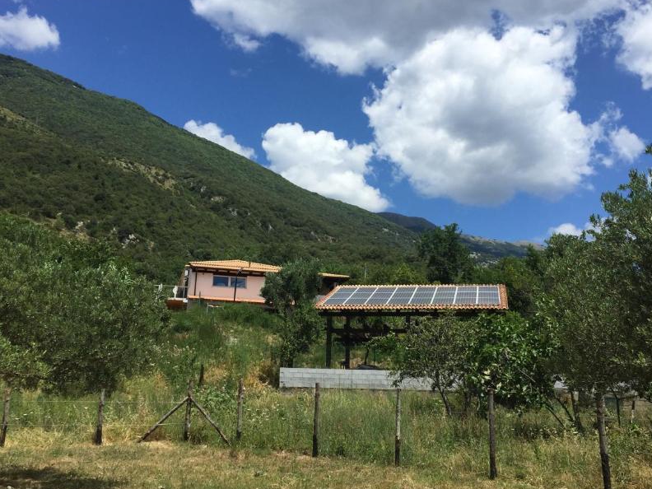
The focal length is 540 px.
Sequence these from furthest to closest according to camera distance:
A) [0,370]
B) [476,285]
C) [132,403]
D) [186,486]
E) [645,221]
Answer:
[476,285], [132,403], [186,486], [0,370], [645,221]

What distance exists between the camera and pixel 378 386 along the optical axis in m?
22.1

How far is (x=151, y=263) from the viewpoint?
64.0m

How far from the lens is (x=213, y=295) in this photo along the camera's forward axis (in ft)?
174

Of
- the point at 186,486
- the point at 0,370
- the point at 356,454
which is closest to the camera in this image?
the point at 0,370

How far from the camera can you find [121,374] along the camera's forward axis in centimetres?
1299

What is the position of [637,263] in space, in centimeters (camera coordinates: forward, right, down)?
(804, 468, 27)

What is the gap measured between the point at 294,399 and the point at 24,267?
1106 cm

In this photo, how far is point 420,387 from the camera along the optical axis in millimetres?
20921

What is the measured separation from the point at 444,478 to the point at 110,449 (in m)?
9.02

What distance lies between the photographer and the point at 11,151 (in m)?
73.9

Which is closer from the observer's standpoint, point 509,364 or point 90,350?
point 90,350

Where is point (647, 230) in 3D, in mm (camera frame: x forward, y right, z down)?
(7733, 4665, -200)

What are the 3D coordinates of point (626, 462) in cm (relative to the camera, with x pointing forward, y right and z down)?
(1162, 641, 463)

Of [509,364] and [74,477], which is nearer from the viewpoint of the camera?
[74,477]

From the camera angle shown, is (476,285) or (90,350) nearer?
(90,350)

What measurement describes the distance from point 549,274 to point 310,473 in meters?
7.78

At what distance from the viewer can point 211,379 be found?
25609 mm

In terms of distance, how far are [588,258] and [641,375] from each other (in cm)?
223

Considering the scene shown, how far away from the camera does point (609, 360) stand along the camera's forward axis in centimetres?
972

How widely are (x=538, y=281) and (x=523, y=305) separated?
8.66 meters

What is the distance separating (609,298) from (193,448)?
11529 mm

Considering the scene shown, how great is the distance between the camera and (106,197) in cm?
7489
